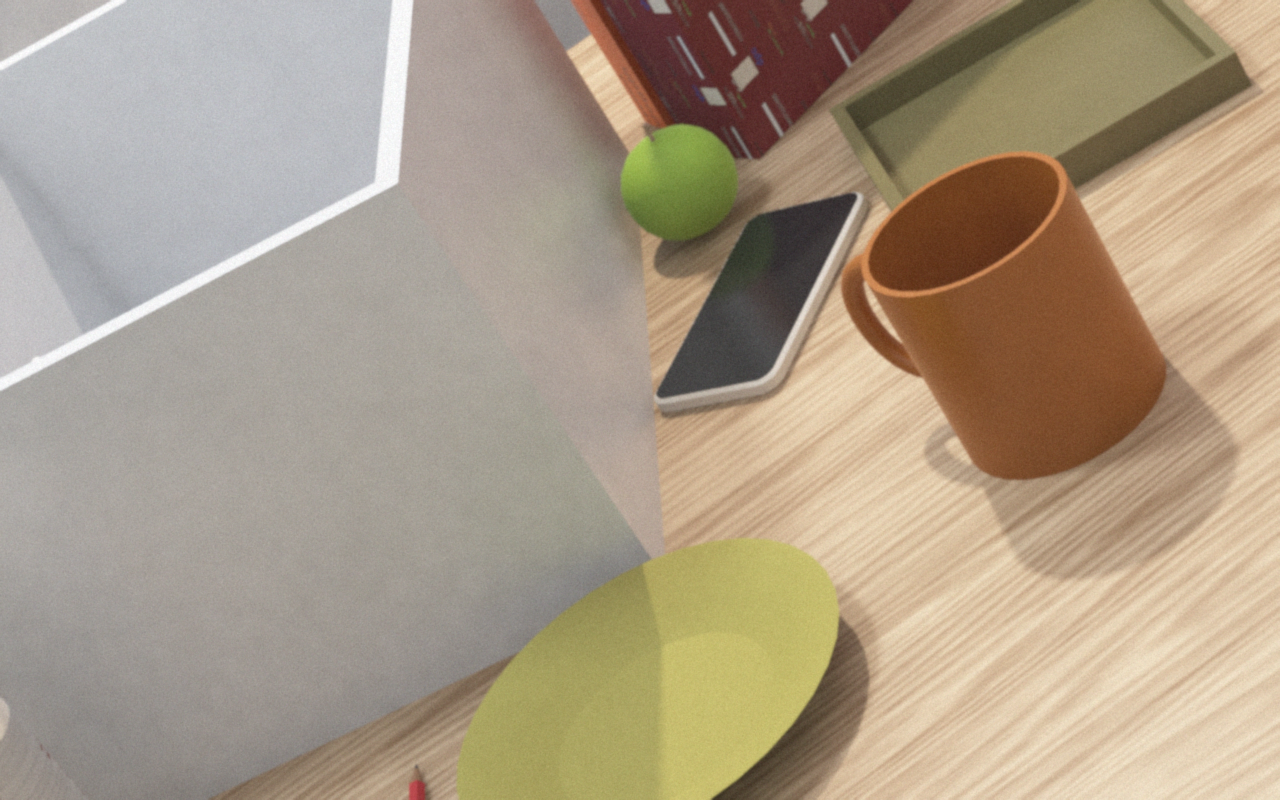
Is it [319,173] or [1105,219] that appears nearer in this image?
[1105,219]

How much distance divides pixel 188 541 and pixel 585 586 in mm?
169

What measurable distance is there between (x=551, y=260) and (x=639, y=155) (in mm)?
162

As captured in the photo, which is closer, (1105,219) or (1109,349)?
(1109,349)

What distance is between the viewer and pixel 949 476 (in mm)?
1173

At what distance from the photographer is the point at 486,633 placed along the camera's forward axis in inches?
48.43

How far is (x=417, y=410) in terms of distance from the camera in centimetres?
117.1

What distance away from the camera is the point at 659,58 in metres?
1.48

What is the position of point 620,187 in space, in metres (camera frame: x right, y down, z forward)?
(-0.010, -0.111, 1.495)

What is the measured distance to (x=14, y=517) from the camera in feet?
3.91

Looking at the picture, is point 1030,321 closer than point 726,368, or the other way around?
point 1030,321

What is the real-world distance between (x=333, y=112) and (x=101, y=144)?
0.414 ft

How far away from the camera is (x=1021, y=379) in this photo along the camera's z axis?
1.11m

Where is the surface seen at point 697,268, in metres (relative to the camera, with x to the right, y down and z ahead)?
(0.029, -0.066, 1.427)

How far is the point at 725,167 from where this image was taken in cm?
143.0

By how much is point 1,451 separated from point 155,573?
0.09m

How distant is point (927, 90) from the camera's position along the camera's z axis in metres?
1.44
